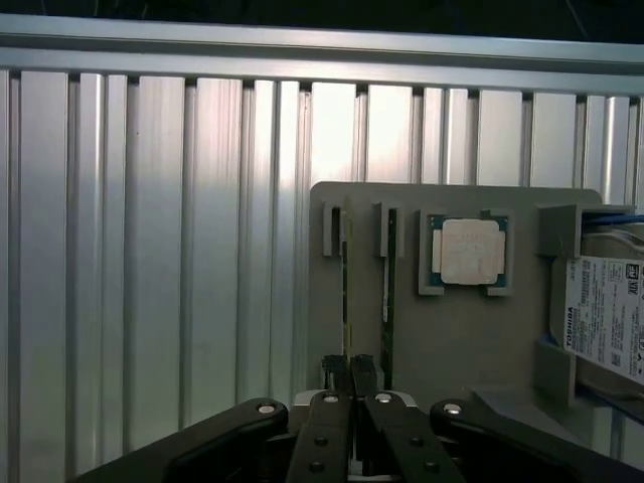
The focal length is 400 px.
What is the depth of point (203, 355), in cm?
27.9
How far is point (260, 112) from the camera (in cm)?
27.8
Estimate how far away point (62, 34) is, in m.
0.270
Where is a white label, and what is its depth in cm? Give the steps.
Pixel: (605, 287)
Opposite edges: (602, 258), (602, 365)
Size in the image = 365 - 258 = 107 px
Physical size ≈ 6.1 cm
Depth = focal length · physical size / size in the image = 400 · 6.1 / 107 = 22.8 cm
